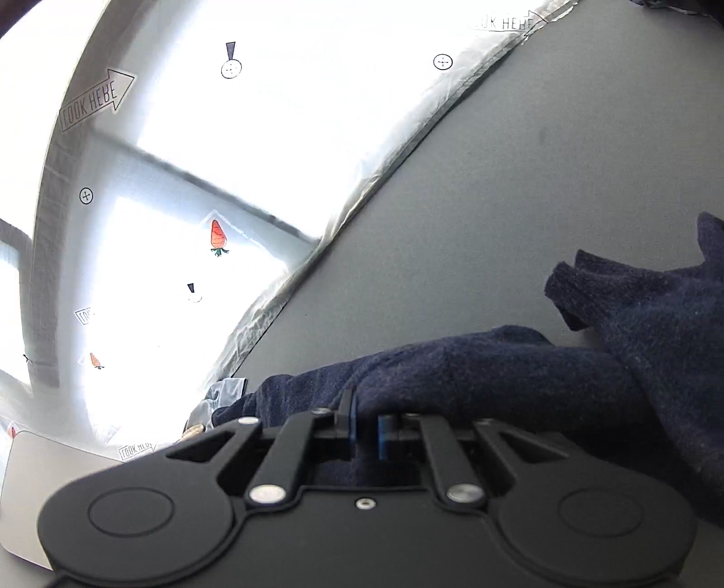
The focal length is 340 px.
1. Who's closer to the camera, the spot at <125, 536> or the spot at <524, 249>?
spot at <125, 536>
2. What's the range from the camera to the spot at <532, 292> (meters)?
0.247
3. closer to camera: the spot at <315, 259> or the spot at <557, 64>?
spot at <557, 64>
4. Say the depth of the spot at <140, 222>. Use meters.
0.457
